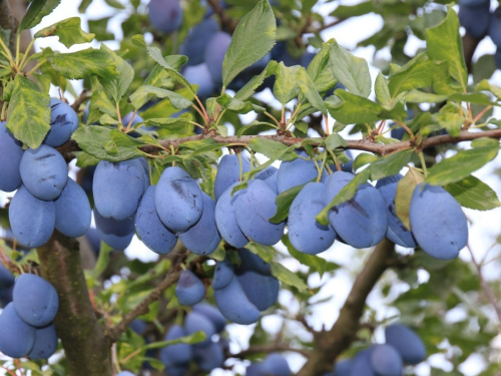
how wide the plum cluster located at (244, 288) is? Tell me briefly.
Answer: Somewhere near 0.052 m.
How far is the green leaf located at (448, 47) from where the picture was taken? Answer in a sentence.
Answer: I'd estimate 0.529 m.
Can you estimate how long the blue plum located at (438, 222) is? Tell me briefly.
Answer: Around 0.041 m, longest side.
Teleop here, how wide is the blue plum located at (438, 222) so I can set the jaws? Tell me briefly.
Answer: roughly 0.027 m
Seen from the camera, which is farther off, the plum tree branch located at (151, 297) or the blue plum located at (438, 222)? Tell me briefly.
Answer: Farther: the plum tree branch
